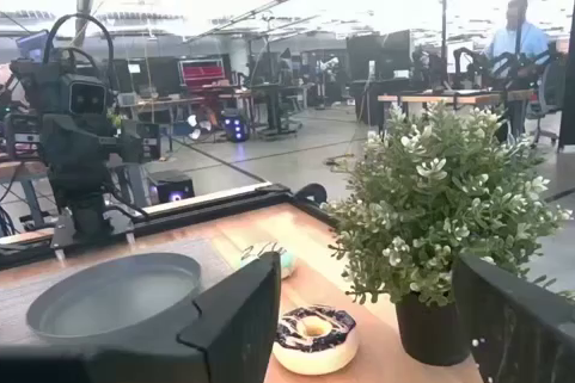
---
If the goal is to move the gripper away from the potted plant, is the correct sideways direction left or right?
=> Left
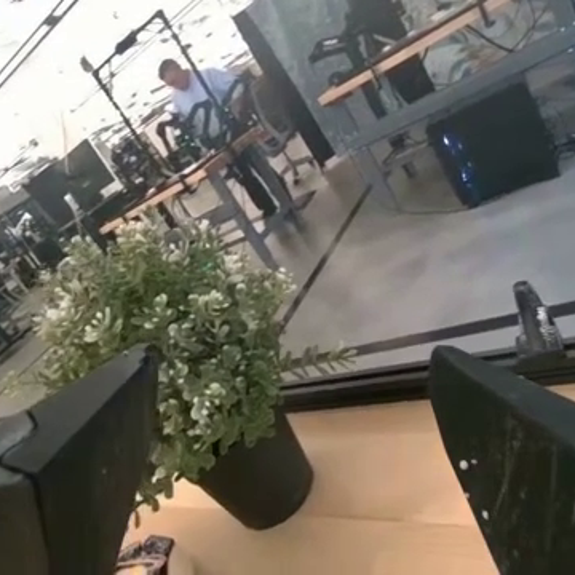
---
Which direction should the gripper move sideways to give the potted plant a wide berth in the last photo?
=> Right
